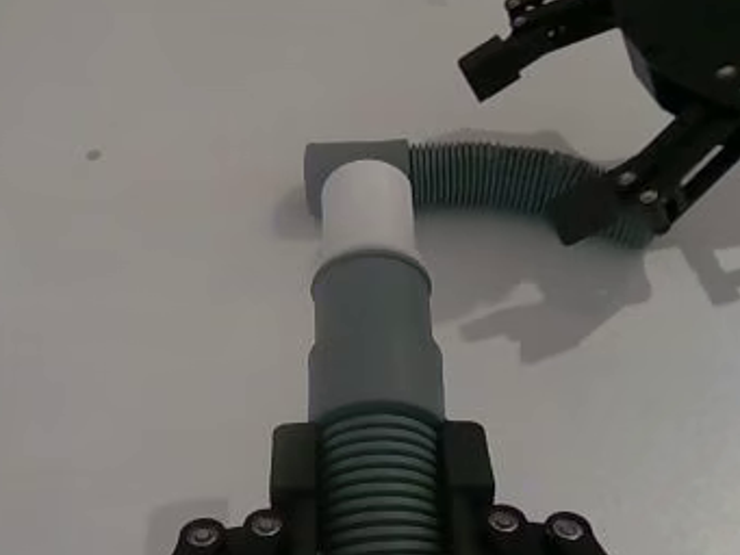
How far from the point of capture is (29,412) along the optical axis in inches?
9.90

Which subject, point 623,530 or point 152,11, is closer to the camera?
point 623,530

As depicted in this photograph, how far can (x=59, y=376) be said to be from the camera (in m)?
0.26

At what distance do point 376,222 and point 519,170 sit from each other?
14.7cm

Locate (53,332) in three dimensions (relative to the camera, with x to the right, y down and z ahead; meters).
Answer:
(-0.103, 0.018, 0.273)

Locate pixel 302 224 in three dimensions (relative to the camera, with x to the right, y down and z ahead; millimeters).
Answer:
(-25, -19, 319)

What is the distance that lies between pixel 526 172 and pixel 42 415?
0.18 m

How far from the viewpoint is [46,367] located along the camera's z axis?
10.37 inches

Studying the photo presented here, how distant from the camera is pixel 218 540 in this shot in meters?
0.14

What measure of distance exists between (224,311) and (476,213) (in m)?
0.11

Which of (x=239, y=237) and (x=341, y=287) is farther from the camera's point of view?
(x=239, y=237)

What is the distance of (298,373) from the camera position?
27.2cm

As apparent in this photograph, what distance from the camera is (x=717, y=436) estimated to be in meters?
0.27

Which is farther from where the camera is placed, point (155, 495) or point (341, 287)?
point (155, 495)

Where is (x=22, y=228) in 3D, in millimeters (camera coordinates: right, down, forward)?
(-124, -17, 303)

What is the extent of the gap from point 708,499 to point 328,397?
0.15 m

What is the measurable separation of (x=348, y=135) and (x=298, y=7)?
100 mm

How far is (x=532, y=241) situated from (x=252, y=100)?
133 mm

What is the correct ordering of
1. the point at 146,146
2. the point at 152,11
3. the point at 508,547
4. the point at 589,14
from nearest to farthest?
the point at 508,547 < the point at 589,14 < the point at 146,146 < the point at 152,11

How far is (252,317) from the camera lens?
0.938 ft

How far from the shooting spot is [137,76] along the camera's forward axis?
37.1 centimetres

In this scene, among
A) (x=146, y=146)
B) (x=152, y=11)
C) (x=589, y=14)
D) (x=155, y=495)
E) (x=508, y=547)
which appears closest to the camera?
(x=508, y=547)

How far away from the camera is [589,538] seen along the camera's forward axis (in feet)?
0.46
